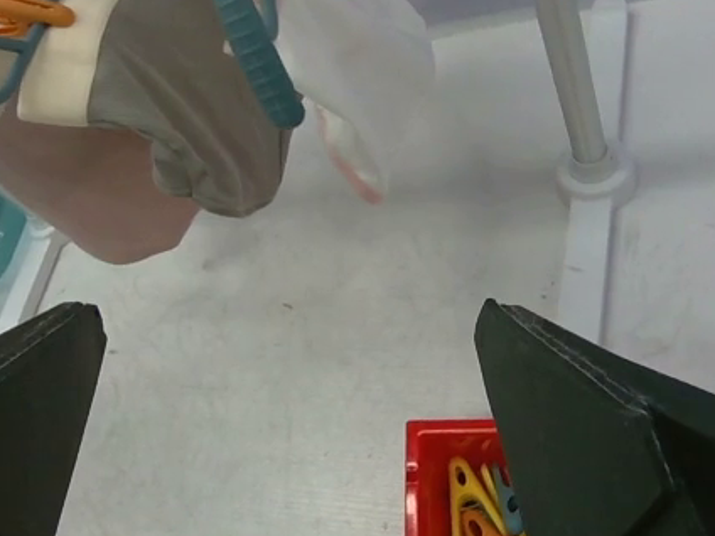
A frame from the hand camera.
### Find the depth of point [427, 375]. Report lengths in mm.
531 millimetres

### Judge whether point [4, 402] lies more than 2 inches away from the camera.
yep

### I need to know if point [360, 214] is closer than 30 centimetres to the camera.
nope

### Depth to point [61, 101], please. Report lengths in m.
0.32 metres

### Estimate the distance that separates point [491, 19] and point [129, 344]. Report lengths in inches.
19 inches

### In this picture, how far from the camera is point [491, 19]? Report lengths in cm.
67 centimetres

